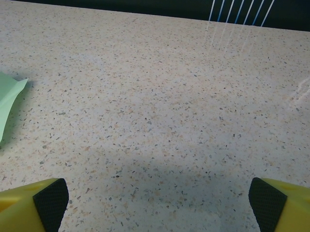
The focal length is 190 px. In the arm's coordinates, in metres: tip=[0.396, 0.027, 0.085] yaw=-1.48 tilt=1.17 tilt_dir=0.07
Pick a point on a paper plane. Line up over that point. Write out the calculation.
Paper plane: at (8, 104)
Where the gripper would land: (153, 223)
Gap right in the picture ≈ -0.170 m
Gap up in the picture ≈ 0.121 m
Picture right, in the arm's axes = (cos(yaw), sin(yaw)) = (cos(-1.48), sin(-1.48)) = (0.091, -0.996)
Picture up, in the arm's axes = (-sin(yaw), cos(yaw)) = (0.996, 0.091)
Move = gap right × picture right + gap up × picture up = -0.170 × (0.091, -0.996) + 0.121 × (0.996, 0.091) = (0.105, 0.180) m
New position = tip + move = (0.396, 0.027) + (0.105, 0.180) = (0.501, 0.207) m
Length of the move = √(0.105² + 0.180²) = 0.208 m
Lined up before moving (within 0.02 m)? 0.208 ≥ 0.02, so no
